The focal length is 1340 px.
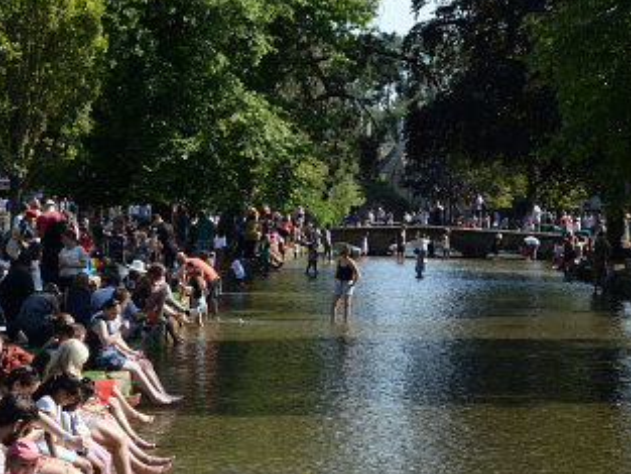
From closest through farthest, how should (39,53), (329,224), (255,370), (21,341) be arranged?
1. (21,341)
2. (255,370)
3. (39,53)
4. (329,224)

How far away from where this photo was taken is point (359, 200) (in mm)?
73595

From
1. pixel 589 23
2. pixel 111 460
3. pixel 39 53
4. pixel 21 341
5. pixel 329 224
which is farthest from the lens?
pixel 329 224

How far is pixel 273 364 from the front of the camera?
796 inches

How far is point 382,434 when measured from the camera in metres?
14.2

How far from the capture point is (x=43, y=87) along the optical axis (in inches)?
1264

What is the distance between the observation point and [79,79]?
32.6m

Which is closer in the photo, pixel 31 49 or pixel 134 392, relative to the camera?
pixel 134 392

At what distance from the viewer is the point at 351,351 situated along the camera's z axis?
22.0 metres

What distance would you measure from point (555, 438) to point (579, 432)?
52cm

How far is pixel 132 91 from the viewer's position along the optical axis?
3860 centimetres

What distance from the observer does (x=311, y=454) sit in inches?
514

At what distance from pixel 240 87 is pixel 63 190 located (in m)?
6.72

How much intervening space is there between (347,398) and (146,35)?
75.6ft

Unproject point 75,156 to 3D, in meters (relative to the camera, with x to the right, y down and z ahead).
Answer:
(-7.01, -2.35, 39.30)

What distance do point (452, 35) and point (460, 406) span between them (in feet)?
122

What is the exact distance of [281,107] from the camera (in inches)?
1673

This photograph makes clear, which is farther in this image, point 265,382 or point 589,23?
point 589,23

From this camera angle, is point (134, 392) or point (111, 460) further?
point (134, 392)

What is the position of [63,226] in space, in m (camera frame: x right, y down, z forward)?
(-4.15, -0.17, 22.17)

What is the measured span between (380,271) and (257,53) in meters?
13.4

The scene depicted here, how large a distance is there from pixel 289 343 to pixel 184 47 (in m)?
17.4

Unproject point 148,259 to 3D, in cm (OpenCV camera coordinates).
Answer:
(-408, 54, 3272)
